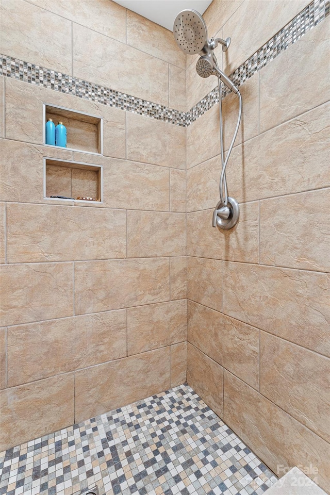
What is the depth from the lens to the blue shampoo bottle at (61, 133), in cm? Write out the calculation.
Opposite edges: (61, 121), (61, 147)
Physical span across the view: about 13.0 cm
Span in pixels = 147 - 121 = 26 px
Focal length: about 240 px
Depth = focal length * physical span / span in pixels = 240 * 13.0 / 26 = 120.0 cm
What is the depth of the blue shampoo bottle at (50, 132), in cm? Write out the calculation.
Opposite edges: (50, 118), (50, 145)
Physical span across the view: about 13.4 cm
Span in pixels = 145 - 118 = 27 px
Depth = focal length * physical span / span in pixels = 240 * 13.4 / 27 = 119.1 cm
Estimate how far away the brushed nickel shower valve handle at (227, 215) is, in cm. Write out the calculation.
Opposite edges: (228, 197), (228, 230)
Physical span across the view: about 16.9 cm
Span in pixels = 230 - 197 = 33 px
Depth = focal length * physical span / span in pixels = 240 * 16.9 / 33 = 122.9 cm
